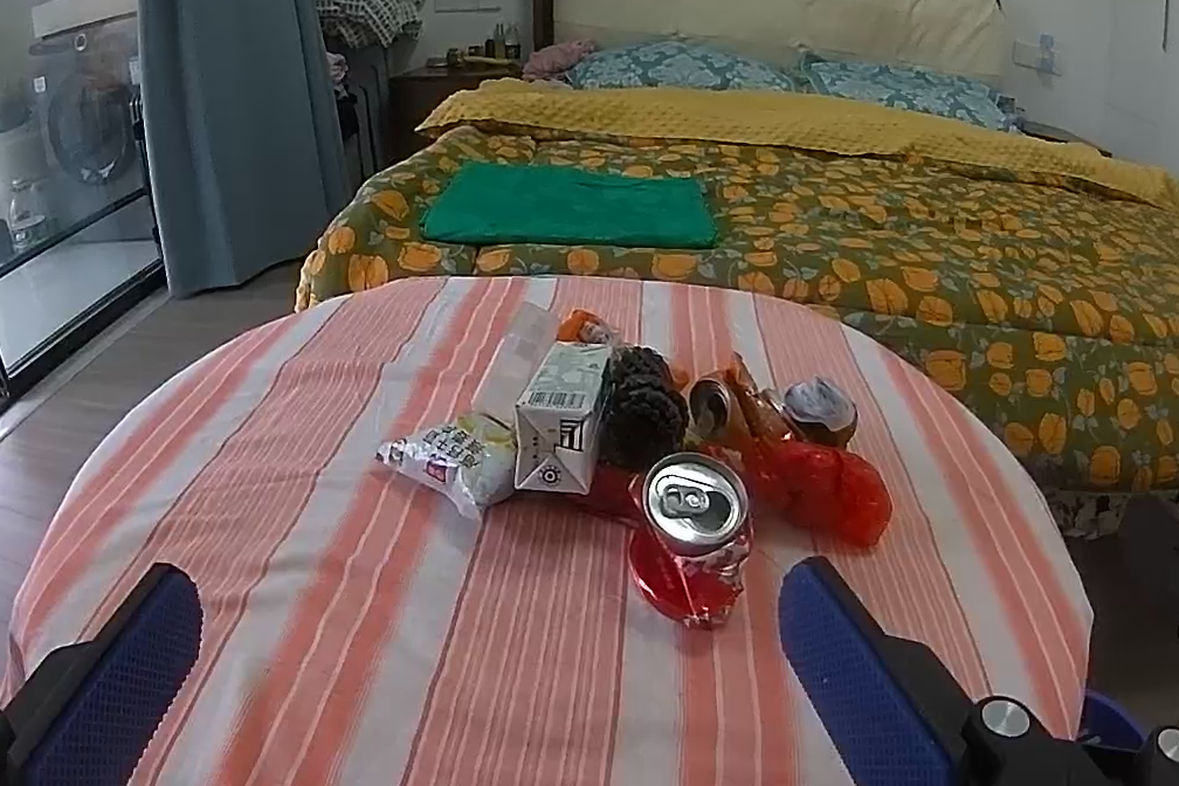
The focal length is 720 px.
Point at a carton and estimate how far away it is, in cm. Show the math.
Location: (559, 419)
Endpoints: (514, 412), (600, 424)
Size in pixels = sqrt((600 - 514)^2 + (424 - 412)^2) = 87 px
Real size ≈ 4.3 cm
Depth = focal length * real size / size in pixels = 720 * 4.3 / 87 = 35.6 cm
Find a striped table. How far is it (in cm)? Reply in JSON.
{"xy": [378, 764], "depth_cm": 26.8}
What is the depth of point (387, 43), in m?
2.253
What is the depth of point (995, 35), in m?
1.906
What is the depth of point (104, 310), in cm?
180.1
